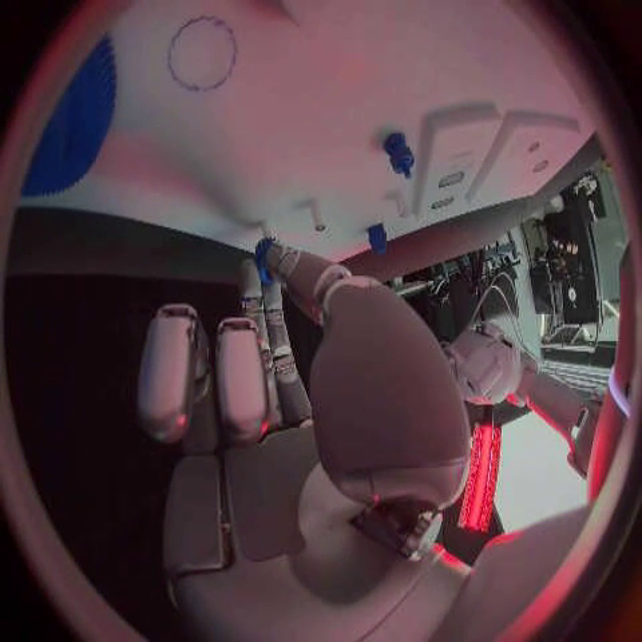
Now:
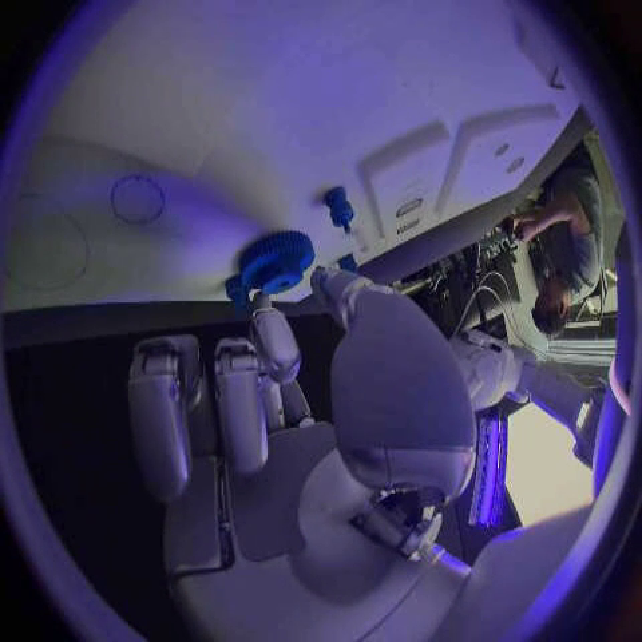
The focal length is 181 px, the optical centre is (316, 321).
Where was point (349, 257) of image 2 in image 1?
[379, 227]
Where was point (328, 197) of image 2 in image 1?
[390, 140]
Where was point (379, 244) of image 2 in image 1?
[409, 219]
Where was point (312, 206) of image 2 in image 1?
[371, 147]
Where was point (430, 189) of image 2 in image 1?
[472, 167]
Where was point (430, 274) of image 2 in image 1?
[431, 277]
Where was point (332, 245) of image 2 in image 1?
[370, 206]
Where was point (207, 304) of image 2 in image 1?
[223, 253]
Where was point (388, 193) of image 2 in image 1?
[441, 156]
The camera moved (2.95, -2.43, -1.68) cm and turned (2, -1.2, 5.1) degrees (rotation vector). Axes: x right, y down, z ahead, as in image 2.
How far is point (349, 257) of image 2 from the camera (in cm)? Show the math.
In image 1: (379, 227)
Lens distortion: too large to triangulate
Depth ~ 19.7 cm
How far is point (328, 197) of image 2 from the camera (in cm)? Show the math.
In image 1: (390, 140)
Lens distortion: too large to triangulate
Depth ~ 9.8 cm
